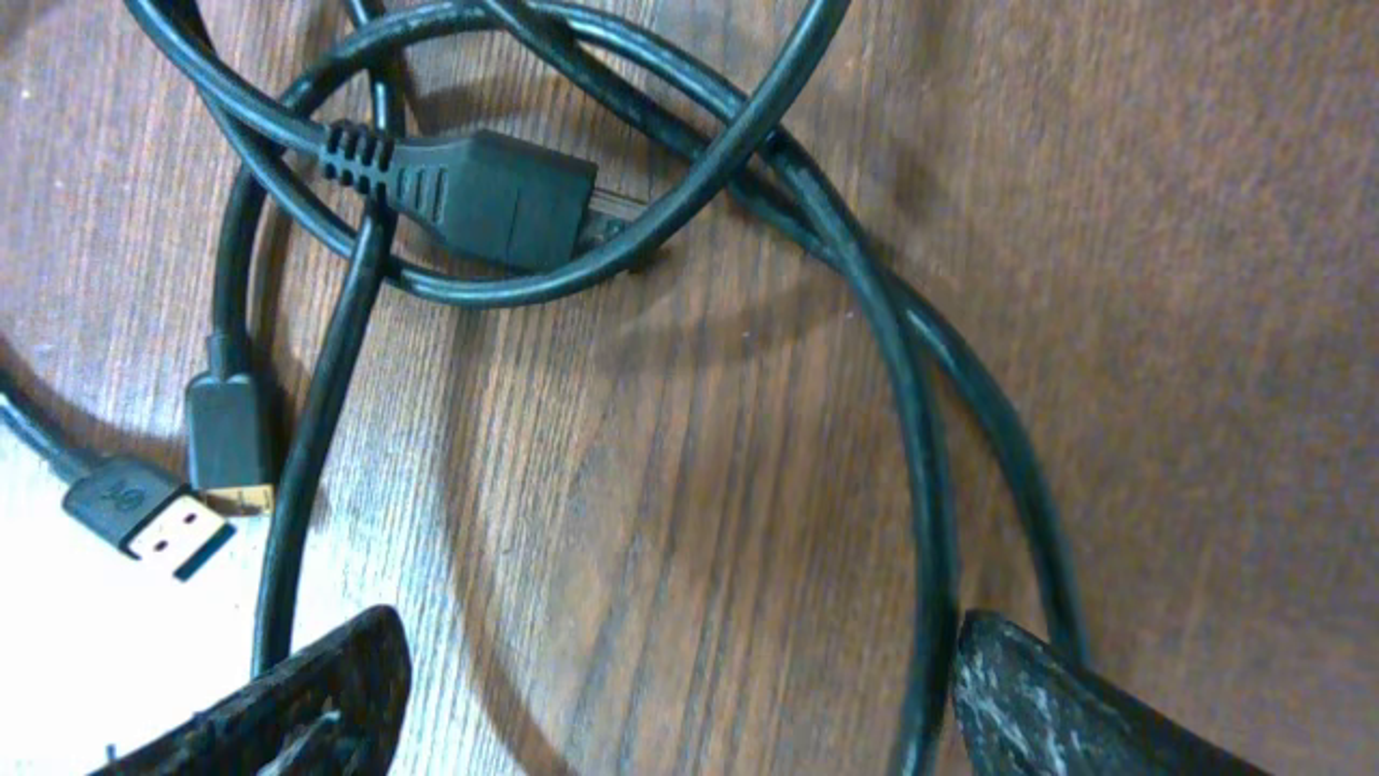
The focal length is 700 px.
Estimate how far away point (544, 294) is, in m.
0.12
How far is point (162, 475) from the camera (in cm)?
13.4
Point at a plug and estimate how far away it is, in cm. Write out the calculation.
Pixel: (132, 503)
Edge pixels: (90, 472), (208, 558)
Size in pixels = √((208 - 90)² + (558 - 472)²) = 146 px
Actual size ≈ 2.7 cm
Depth = focal length · actual size / size in pixels = 700 · 2.7 / 146 = 12.9 cm
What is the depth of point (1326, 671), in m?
0.11
